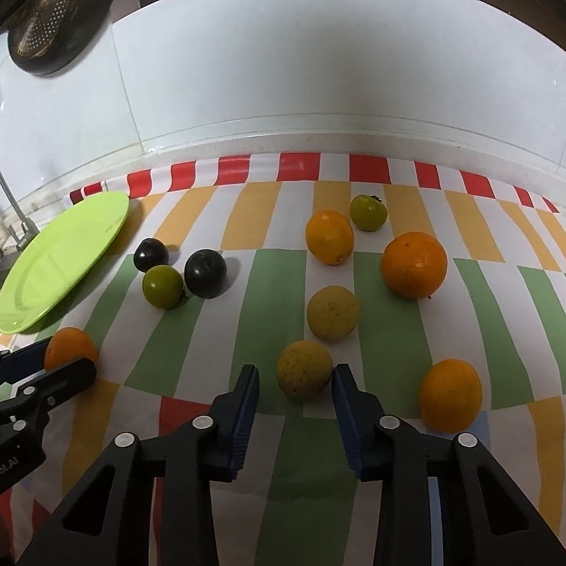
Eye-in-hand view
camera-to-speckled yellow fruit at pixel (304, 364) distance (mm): 113
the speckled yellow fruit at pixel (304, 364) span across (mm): 27
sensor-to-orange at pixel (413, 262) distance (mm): 136
